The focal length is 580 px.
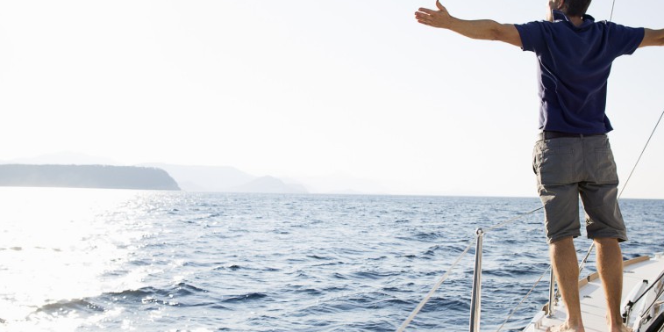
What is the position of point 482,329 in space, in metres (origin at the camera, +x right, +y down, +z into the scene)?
(1.56, 1.69, 5.90)

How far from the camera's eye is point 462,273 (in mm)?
9172

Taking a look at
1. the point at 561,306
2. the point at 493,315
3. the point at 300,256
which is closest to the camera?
the point at 561,306

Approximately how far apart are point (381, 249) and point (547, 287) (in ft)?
22.2

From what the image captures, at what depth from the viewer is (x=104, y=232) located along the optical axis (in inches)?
876

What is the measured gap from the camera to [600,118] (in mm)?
2522

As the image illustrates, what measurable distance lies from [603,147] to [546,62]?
45 centimetres

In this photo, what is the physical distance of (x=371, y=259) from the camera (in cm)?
1239

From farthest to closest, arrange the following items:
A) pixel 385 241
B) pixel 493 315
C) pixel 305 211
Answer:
pixel 305 211 → pixel 385 241 → pixel 493 315

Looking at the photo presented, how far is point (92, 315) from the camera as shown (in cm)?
734

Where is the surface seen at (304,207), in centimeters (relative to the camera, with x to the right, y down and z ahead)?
(-223, 346, 4822)

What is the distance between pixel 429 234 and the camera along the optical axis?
61.5ft

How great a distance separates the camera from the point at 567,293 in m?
2.50

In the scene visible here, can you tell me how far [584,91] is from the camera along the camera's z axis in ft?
8.02

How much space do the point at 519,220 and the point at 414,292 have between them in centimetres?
1825

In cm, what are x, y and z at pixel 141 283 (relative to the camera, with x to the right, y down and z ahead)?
(-311, 192, 968)

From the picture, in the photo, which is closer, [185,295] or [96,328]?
[96,328]

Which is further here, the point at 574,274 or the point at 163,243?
the point at 163,243

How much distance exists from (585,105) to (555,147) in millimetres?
228

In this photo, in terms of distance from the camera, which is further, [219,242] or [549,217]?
[219,242]

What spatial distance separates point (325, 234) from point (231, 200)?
53.0m

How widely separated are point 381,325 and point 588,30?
4719mm

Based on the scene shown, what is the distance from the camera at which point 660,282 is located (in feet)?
8.86
